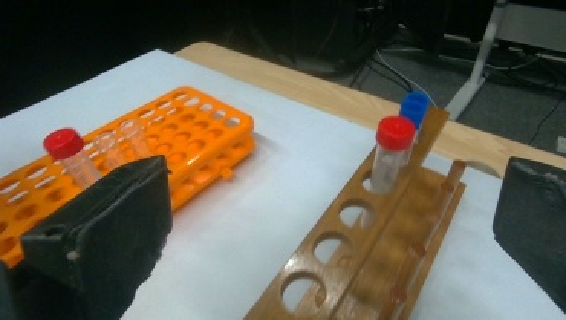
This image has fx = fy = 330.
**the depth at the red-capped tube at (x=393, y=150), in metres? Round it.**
Approximately 0.19m.

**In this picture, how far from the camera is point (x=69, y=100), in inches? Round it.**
Point (x=69, y=100) sits about 19in away.

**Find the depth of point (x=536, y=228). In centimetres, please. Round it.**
Roughly 7cm from the viewpoint.

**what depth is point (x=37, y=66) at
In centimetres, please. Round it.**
Around 93cm.

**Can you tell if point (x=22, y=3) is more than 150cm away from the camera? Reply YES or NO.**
NO

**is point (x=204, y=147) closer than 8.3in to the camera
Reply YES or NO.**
NO

